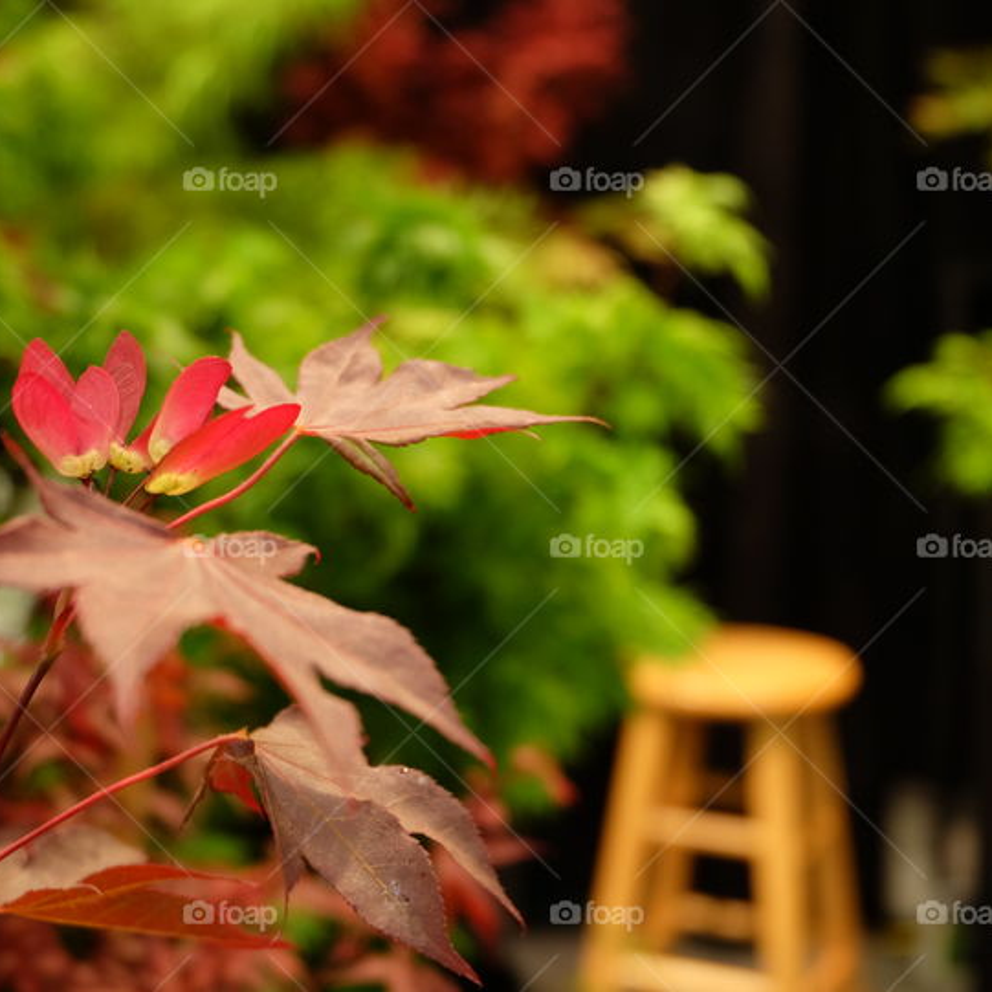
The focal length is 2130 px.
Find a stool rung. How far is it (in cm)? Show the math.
Pixel: (688, 974)
Opposite edges: (622, 969), (769, 981)
Span in pixels = √((769 − 622)² + (981 − 969)²) = 147 px
Real span ≈ 19.5 cm
Depth = focal length × real span / span in pixels = 2130 × 19.5 / 147 = 282.6 cm
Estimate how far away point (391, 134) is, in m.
3.092
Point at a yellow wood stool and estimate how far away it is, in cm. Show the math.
Pixel: (754, 835)
Opposite edges: (699, 989), (765, 629)
Span in pixels = √((765 − 699)² + (989 − 629)²) = 366 px
Real span ≈ 49.6 cm
Depth = focal length × real span / span in pixels = 2130 × 49.6 / 366 = 288.7 cm
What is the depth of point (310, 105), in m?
3.129
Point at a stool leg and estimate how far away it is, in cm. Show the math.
Pixel: (626, 842)
Opposite edges: (596, 989), (651, 710)
Span in pixels = √((651 − 596)² + (989 − 710)²) = 284 px
Real span ≈ 38.2 cm
Depth = focal length × real span / span in pixels = 2130 × 38.2 / 284 = 286.5 cm
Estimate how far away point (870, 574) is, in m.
3.509
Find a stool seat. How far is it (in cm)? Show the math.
Pixel: (750, 675)
Opposite edges: (629, 683), (859, 668)
Span in pixels = √((859 − 629)² + (683 − 668)²) = 230 px
Real span ≈ 30.7 cm
Depth = focal length × real span / span in pixels = 2130 × 30.7 / 230 = 284.3 cm
